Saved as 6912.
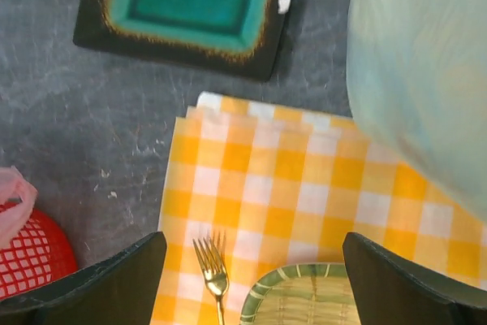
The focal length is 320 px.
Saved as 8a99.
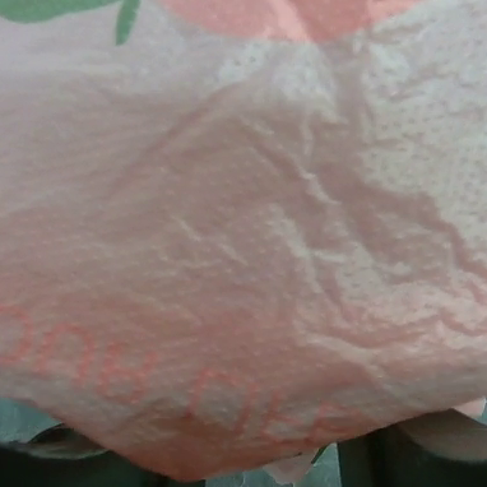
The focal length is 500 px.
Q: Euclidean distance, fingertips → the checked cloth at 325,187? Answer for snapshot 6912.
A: 142 mm.
